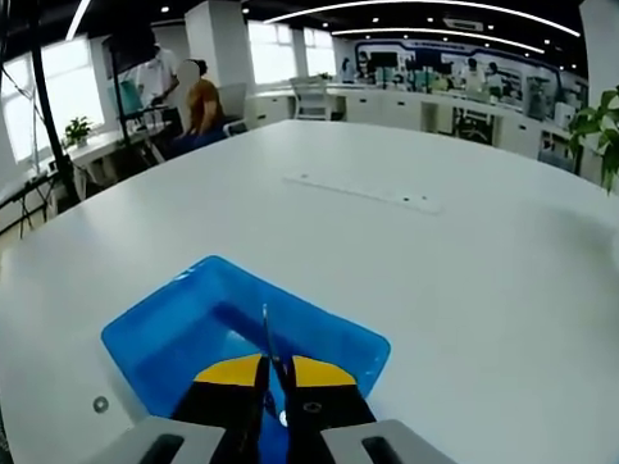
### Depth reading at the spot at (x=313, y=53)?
About 521.5 cm from the camera.

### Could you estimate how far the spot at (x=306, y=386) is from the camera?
The depth is 7.8 cm.

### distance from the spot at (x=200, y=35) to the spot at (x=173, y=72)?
Roughly 197.3 cm in a straight line.

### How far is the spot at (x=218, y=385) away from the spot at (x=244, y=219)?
About 32.4 cm apart.

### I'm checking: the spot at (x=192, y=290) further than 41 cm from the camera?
No.

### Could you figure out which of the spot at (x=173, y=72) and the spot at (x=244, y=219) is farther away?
Probably the spot at (x=173, y=72).

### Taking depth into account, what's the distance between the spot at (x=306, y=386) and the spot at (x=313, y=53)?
roughly 659.1 cm

